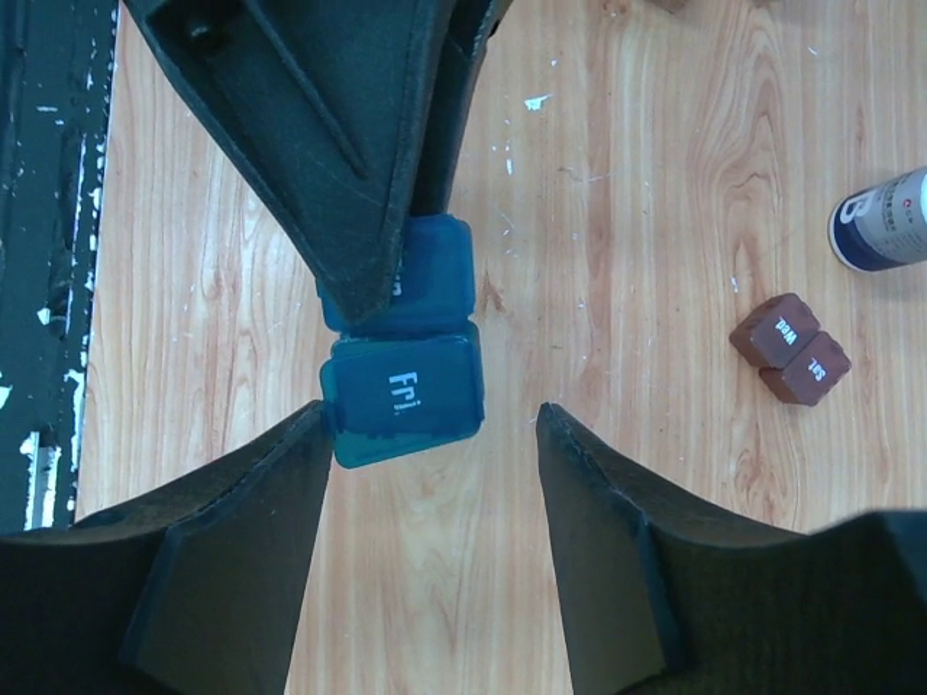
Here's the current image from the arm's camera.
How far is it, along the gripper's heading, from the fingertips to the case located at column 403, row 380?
0.5 cm
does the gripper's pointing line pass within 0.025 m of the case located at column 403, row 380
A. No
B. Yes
B.
